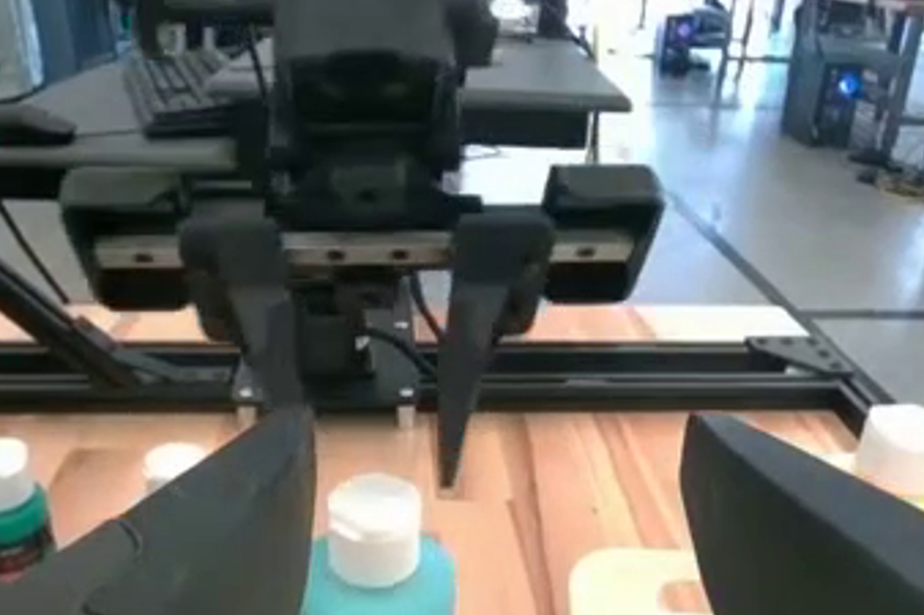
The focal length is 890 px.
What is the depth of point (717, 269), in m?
3.27
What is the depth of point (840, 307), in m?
2.99
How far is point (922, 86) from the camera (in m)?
4.49
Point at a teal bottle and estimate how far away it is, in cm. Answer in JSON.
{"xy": [9, 526], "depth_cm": 38.1}
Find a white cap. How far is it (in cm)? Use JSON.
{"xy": [373, 501], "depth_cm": 25.3}
